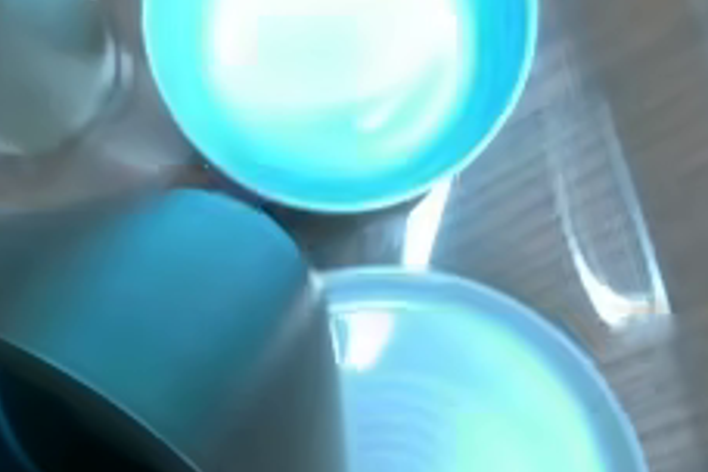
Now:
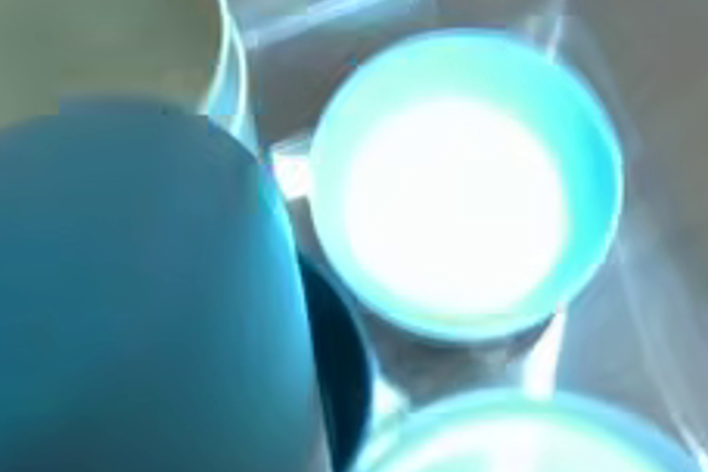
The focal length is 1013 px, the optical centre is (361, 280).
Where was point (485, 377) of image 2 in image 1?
[361, 240]
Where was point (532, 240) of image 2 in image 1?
[422, 89]
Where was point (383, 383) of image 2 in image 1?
hidden
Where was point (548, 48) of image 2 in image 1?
out of view
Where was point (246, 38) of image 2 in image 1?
out of view
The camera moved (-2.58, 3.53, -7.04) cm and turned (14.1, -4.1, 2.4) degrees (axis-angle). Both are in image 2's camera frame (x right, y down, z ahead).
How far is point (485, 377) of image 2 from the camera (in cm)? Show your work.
Match in image 1: (361, 240)
Lens distortion: small
Without the rotation = (361, 240) rotated by (-14.1, 4.1, -2.4) degrees = (438, 491)
Parallax in y = 491 − 377 = 114 px
Pixels from centre = 491 − 280 = 211 px
Depth = (focal length × move down − pixels from centre × move ahead) ÷ parallax = (1013 × 3.53 − 211 × (-7.04)) ÷ 114 = (3575.89 − (-1485.44)) ÷ 114 = 5061.33 ÷ 114 = 44.4 cm
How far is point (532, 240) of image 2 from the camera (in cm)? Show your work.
Match in image 1: (422, 89)
Lens distortion: small
Without the rotation = (422, 89) rotated by (-14.1, 4.1, -2.4) degrees = (491, 336)
Parallax in y = 336 − 240 = 96 px
Pixels from centre = 336 − 280 = 56 px
Depth = (focal length × move down − pixels from centre × move ahead) ÷ parallax = (1013 × 3.53 − 56 × (-7.04)) ÷ 96 = (3575.89 − (-394.24)) ÷ 96 = 3970.13 ÷ 96 = 41.4 cm
